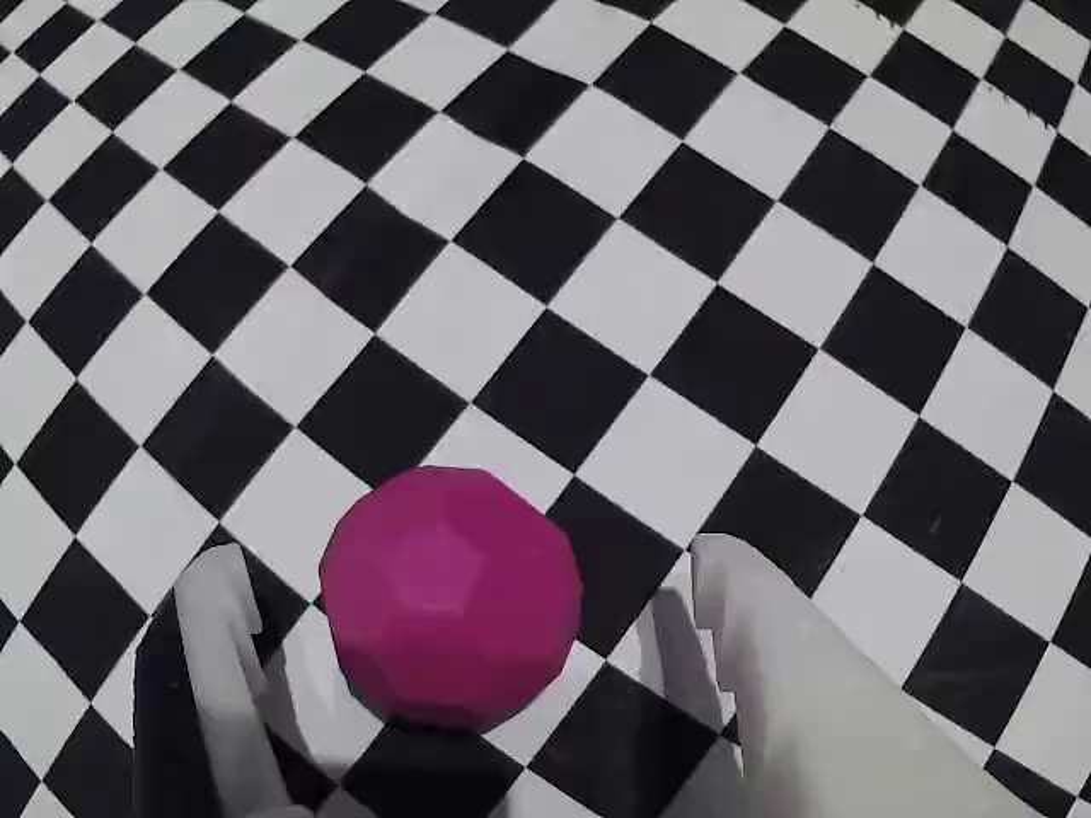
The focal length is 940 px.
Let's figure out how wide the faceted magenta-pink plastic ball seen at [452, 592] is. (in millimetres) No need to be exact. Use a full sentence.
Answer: The width across the faceted magenta-pink plastic ball seen at [452, 592] works out to 32mm.
